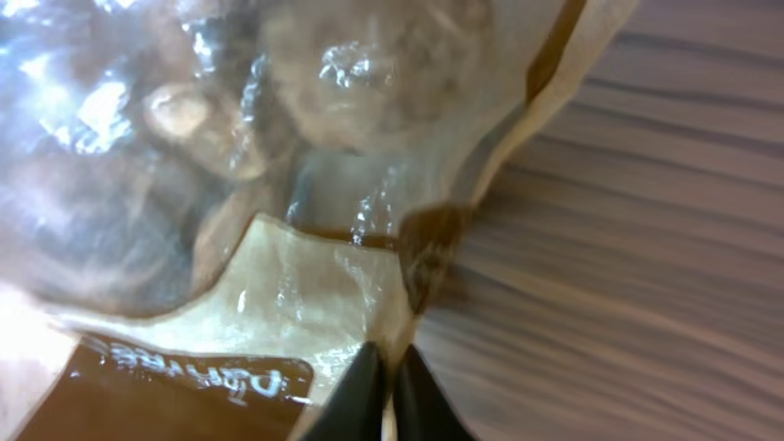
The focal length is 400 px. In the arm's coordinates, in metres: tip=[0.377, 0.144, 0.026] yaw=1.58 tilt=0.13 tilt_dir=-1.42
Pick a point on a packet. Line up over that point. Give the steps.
Packet: at (265, 275)
Where the gripper would land: (402, 284)
Error right in the picture ≈ -0.043 m
Error up in the picture ≈ 0.001 m
Picture right, in the arm's axes = (cos(yaw), sin(yaw)) = (cos(1.58), sin(1.58)) = (-0.009, 1.000)
Picture up, in the arm's axes = (-sin(yaw), cos(yaw)) = (-1.000, -0.009)
Move = error right × picture right + error up × picture up = -0.043 × (-0.009, 1.000) + 0.001 × (-1.000, -0.009) = (-0.001, -0.043) m
Goal = tip + move = (0.377, 0.144) + (-0.001, -0.043) = (0.376, 0.101) m
Distance to move = √((-0.001)² + (-0.043)²) = 0.043 m
Lined up to begin with (within 0.02 m)? 0.043 ≥ 0.02, so no
